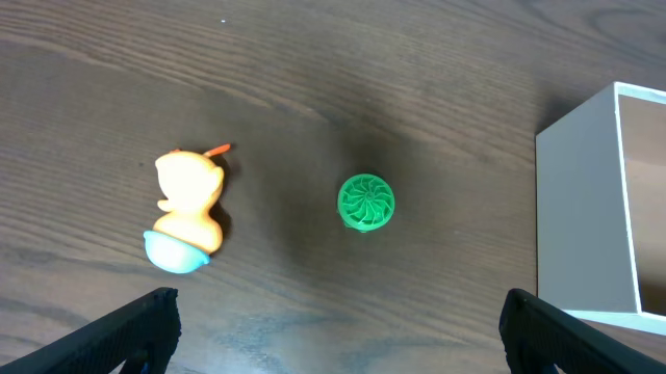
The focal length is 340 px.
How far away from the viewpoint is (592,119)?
292 mm

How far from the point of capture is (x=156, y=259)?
25.9 centimetres

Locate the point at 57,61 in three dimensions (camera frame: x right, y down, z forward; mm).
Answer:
(-287, -130, 346)

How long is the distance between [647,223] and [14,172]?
2.048ft

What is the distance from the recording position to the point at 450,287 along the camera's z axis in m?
0.312

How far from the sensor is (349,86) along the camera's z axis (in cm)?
36.9

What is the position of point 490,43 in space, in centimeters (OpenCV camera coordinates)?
(18.9, -17.7, 40.9)

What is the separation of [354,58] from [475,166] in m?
0.178

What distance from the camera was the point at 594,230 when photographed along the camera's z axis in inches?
10.57

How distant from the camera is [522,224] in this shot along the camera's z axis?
0.338 metres

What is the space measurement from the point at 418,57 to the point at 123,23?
33.3 centimetres

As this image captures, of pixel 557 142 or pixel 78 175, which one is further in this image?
pixel 557 142

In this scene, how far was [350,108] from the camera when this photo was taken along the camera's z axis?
361 mm

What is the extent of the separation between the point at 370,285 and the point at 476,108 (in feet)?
0.747

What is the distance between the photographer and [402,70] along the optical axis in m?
0.383

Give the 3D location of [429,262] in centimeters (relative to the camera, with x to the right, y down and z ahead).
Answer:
(8.8, 7.0, 31.7)

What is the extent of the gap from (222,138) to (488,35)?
0.340 metres

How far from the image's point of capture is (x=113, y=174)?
314 mm

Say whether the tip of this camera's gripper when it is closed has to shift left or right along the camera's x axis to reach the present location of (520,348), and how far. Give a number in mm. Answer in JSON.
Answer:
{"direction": "right", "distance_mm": 46}

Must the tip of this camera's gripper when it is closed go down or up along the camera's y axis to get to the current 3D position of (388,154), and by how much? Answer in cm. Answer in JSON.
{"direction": "up", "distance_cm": 6.8}

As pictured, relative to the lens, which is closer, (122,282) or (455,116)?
(122,282)

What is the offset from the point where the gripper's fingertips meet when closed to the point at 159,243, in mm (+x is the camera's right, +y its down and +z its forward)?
(-133, 9, 160)

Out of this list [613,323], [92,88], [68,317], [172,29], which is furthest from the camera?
[172,29]

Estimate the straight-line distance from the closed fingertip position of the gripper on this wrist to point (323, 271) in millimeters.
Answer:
214

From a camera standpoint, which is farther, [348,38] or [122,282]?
[348,38]

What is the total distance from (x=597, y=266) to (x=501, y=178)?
0.395 feet

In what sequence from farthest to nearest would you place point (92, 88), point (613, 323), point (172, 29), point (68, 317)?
1. point (172, 29)
2. point (92, 88)
3. point (613, 323)
4. point (68, 317)
